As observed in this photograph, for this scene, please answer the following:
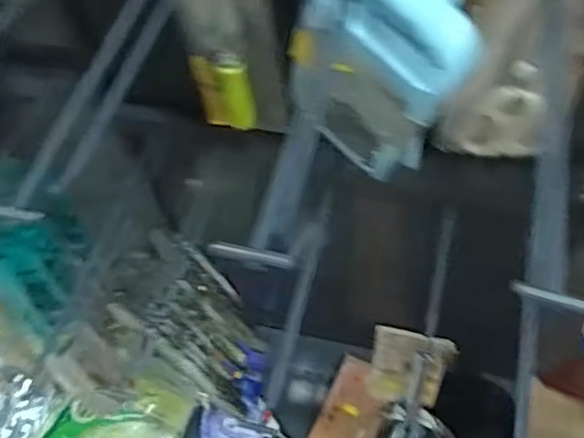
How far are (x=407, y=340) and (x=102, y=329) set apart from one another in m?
0.546

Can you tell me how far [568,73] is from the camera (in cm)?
60.8

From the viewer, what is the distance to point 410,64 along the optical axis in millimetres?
484

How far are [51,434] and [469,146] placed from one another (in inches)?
40.92

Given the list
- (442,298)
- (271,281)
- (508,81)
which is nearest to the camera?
(508,81)

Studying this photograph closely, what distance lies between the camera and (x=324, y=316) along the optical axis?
5.024 ft

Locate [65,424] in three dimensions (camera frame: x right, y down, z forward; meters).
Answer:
(-0.433, 0.391, 1.348)

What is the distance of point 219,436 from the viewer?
1325mm

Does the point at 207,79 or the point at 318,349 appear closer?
the point at 207,79

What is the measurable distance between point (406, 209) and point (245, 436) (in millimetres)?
567

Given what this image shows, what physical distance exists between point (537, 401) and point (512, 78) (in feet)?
2.700

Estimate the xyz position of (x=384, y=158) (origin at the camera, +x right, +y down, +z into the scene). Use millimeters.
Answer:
(88, -58, 647)

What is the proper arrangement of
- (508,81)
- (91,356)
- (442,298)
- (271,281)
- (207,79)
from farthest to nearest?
(271,281) > (442,298) > (91,356) > (207,79) > (508,81)

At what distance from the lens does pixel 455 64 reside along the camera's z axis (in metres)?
0.464

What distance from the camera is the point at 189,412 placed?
1.331 metres

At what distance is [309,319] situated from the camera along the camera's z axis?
1521 mm

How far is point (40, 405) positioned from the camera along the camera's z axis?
1.383 meters

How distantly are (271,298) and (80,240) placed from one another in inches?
23.62

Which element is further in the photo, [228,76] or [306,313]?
[306,313]

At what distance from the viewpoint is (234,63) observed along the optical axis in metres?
0.654

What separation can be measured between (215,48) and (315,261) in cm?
89.0

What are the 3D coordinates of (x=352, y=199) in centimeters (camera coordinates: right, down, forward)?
(13.1, -4.3, 147.7)

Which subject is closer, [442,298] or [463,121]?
[463,121]
